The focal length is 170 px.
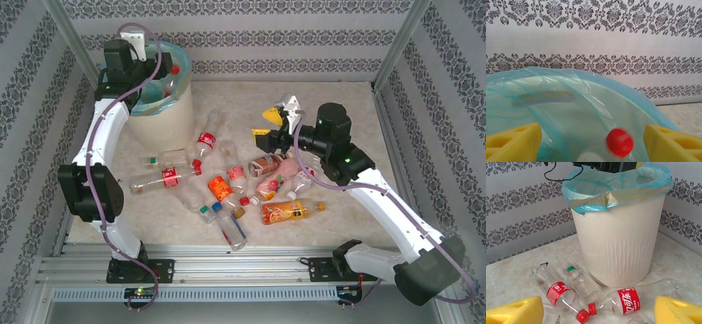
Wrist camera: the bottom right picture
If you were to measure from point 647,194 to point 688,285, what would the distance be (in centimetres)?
33.2

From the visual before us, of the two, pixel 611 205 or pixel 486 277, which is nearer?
pixel 611 205

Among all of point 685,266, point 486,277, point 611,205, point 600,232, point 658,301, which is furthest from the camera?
point 486,277

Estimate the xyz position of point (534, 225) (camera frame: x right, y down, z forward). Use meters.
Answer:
(-0.259, -0.079, 0.756)

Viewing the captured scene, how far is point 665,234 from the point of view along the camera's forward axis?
2.359 feet

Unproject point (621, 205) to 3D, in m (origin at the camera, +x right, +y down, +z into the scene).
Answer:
(0.053, -0.073, 0.327)

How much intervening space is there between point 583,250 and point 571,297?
0.437 ft

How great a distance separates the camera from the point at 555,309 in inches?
18.33

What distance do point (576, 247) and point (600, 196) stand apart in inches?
16.18

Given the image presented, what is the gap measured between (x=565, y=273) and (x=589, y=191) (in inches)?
10.63

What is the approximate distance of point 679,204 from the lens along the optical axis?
1.992 ft

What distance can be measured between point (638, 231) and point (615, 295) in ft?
0.571

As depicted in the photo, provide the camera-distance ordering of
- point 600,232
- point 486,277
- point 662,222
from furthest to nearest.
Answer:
point 662,222 → point 486,277 → point 600,232

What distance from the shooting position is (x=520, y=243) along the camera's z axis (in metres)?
0.767

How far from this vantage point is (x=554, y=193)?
0.729 meters

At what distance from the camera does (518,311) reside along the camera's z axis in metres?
0.074

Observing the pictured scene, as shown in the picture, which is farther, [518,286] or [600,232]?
[518,286]

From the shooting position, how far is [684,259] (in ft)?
1.933

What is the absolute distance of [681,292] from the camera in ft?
1.605

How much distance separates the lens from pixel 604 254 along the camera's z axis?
1.392 ft

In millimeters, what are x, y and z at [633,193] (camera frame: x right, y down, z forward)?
(74, -94, 323)

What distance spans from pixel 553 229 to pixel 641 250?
1.628 feet
